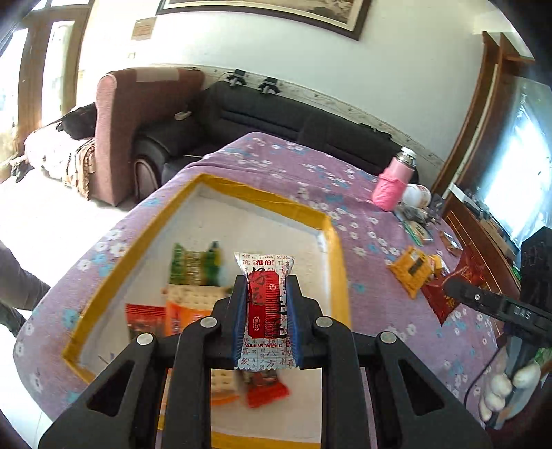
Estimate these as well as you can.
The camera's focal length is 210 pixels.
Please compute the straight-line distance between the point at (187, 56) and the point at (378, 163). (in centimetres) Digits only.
187.0
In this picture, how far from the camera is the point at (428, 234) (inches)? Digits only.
19.0
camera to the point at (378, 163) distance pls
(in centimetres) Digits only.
140.0
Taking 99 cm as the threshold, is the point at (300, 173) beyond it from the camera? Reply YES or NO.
NO
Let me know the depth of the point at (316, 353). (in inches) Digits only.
2.4
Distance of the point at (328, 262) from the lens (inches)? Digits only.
11.2
